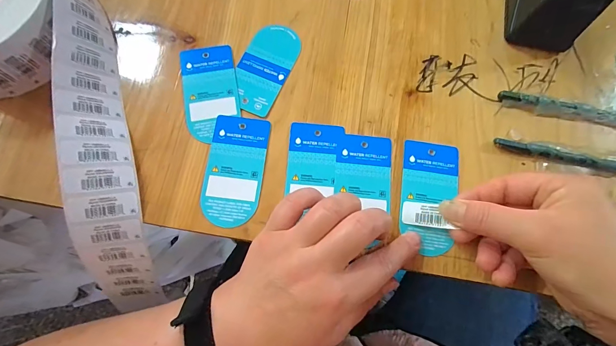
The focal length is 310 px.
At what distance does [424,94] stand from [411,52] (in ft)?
0.15

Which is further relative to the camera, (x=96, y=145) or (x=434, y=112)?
(x=434, y=112)

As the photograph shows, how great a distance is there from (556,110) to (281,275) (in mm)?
280

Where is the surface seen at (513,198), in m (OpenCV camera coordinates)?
(0.148, 0.018, 0.226)

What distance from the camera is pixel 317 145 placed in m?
0.27

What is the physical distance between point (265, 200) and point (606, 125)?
31.0 cm

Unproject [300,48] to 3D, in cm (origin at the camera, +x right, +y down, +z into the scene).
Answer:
(-0.7, -11.7, 29.5)

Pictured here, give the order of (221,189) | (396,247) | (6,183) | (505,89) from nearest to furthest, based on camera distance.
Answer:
(396,247) < (221,189) < (505,89) < (6,183)

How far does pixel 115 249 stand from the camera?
0.829 ft

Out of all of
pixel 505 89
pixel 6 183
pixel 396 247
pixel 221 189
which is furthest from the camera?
pixel 6 183

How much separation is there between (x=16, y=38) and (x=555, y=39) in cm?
45.7

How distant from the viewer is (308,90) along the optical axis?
28.3cm

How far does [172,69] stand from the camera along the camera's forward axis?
0.918ft

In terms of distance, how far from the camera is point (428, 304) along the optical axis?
467 millimetres

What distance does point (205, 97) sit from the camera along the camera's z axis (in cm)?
27.8

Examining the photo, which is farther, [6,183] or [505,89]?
[6,183]

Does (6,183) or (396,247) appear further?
(6,183)

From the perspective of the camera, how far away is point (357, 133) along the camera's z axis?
274 mm

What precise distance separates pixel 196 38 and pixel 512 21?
0.980ft

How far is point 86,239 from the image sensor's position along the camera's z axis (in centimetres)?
23.9

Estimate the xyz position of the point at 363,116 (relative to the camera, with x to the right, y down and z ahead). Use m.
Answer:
(0.049, -0.050, 0.278)

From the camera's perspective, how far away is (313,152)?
10.51 inches

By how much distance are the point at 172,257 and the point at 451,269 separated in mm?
846
